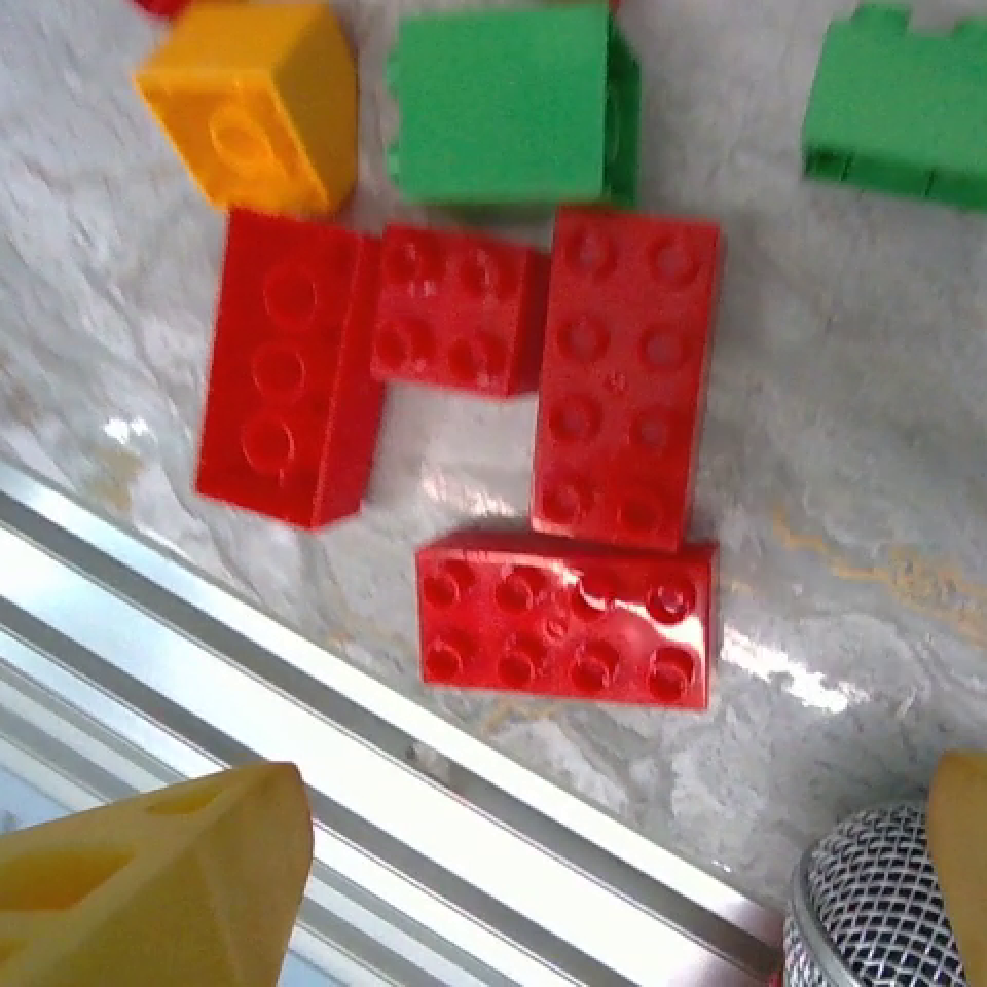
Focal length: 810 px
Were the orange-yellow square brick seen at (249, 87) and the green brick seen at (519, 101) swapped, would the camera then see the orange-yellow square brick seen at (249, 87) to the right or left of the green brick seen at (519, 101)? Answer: Right.
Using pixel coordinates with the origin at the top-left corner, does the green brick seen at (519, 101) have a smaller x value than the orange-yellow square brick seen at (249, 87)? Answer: No.
